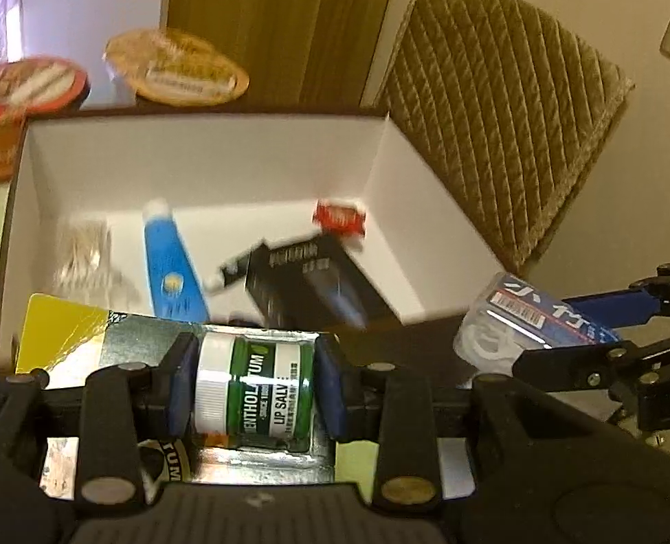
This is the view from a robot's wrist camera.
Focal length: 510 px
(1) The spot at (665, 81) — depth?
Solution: roughly 62.0 centimetres
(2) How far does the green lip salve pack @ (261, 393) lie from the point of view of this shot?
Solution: roughly 12.5 centimetres
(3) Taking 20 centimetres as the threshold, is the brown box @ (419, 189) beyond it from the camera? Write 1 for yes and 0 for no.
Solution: 1
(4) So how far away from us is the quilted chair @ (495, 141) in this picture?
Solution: roughly 80.2 centimetres
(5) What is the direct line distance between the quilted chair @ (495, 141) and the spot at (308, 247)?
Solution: roughly 52.3 centimetres
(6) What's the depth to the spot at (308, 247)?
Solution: roughly 41.1 centimetres
